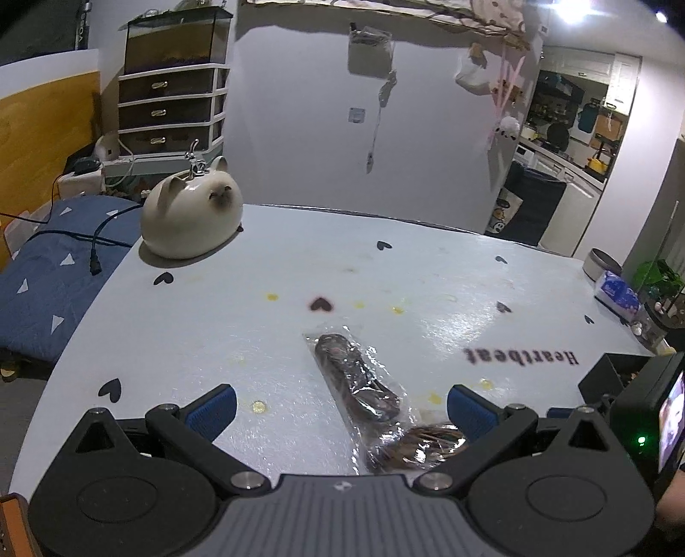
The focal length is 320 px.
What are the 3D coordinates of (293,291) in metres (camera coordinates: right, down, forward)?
(-0.062, -0.025, 0.410)

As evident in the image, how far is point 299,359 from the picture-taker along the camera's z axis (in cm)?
33.0

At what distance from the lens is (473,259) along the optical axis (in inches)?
22.00

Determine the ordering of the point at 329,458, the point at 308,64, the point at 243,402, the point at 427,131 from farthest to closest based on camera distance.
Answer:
the point at 427,131 → the point at 308,64 → the point at 243,402 → the point at 329,458

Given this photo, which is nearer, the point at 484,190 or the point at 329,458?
the point at 329,458

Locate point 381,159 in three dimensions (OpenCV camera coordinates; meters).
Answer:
(0.149, -0.563, 1.092)

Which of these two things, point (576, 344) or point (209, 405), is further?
point (576, 344)

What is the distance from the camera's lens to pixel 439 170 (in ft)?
3.681

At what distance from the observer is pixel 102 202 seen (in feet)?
2.081

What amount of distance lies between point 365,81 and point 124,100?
79.7 cm

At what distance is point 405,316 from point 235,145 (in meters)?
0.984

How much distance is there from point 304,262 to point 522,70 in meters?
1.170

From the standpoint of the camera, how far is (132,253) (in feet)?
1.362

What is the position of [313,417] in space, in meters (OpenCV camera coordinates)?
(-0.026, 0.098, 0.282)

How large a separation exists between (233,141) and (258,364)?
1.013m

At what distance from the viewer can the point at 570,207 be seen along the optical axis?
181.6 centimetres

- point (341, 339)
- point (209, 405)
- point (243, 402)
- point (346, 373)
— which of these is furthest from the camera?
point (341, 339)

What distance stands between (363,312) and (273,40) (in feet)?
3.297

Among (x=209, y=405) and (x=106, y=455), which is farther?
(x=209, y=405)

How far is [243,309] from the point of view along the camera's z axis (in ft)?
1.212

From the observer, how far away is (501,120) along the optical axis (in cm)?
94.5

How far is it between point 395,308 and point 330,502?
14.76 inches

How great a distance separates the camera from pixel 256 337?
0.341 metres
